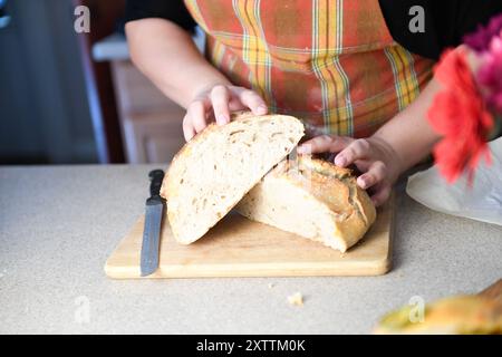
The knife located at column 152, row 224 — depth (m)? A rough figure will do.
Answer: 1.45 metres, roughly.
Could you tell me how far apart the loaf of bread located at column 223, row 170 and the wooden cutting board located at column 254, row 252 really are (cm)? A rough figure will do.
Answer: Just about 13 centimetres.
